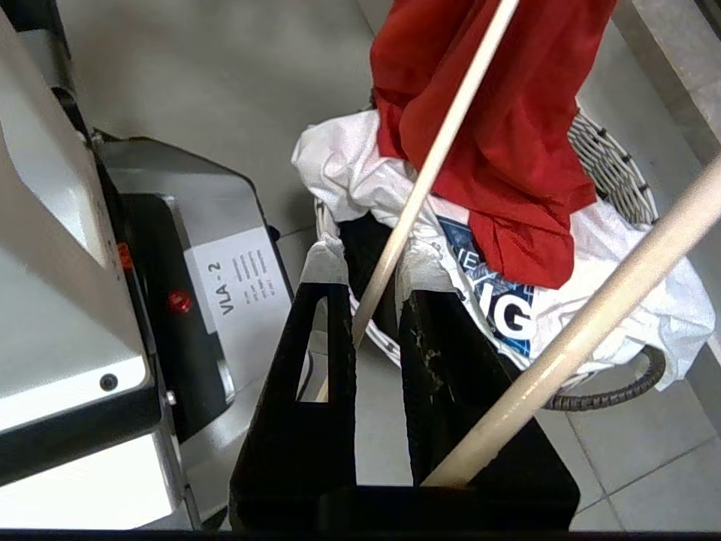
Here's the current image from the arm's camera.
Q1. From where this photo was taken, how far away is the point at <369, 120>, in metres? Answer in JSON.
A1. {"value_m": 0.53}

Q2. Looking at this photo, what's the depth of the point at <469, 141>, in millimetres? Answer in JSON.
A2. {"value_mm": 458}

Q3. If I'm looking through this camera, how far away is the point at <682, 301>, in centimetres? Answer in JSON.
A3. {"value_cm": 50}

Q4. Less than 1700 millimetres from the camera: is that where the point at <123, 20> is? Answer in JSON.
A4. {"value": true}

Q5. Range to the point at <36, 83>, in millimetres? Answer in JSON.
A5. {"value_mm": 246}

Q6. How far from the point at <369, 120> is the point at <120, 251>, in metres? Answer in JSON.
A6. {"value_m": 0.29}

